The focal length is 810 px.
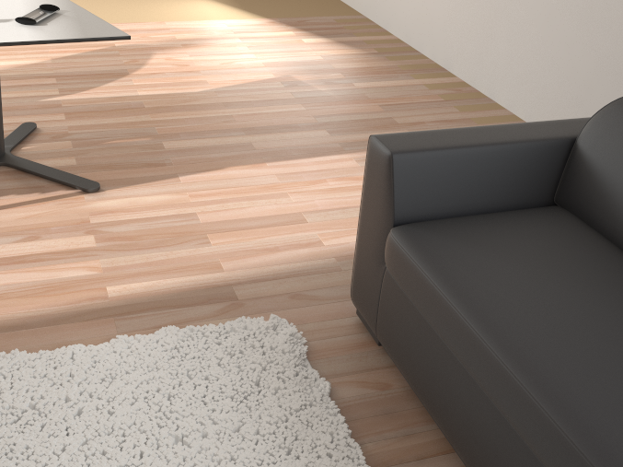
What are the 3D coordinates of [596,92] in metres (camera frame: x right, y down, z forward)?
(1.33, -0.66, 3.84)

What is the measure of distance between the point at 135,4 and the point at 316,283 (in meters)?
3.70

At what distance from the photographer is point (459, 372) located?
211 cm

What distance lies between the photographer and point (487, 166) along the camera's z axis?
2.44 meters

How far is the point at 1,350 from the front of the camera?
2.43 m

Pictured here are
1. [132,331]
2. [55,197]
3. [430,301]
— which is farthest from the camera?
[55,197]

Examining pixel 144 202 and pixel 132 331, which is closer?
pixel 132 331

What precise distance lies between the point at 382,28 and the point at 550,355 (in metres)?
4.21

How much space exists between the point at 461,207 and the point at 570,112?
1.87 metres

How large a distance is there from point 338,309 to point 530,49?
7.14ft

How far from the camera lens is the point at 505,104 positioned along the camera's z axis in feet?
14.8

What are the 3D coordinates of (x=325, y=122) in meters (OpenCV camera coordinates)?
(0.07, -0.57, 4.14)

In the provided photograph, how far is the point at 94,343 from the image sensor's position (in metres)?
2.50

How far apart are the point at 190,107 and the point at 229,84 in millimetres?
419

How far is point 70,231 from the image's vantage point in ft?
9.90

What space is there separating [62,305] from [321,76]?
8.32 feet

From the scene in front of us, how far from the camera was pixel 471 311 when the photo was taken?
2016 millimetres

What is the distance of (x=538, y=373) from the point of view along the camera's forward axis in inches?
72.3

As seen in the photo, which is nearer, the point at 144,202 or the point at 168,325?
the point at 168,325

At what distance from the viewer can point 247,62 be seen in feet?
15.9

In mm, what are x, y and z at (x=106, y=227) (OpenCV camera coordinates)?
(-779, -18, 3065)

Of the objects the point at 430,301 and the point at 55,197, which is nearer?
the point at 430,301

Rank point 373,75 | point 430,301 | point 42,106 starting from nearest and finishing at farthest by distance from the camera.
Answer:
point 430,301 < point 42,106 < point 373,75
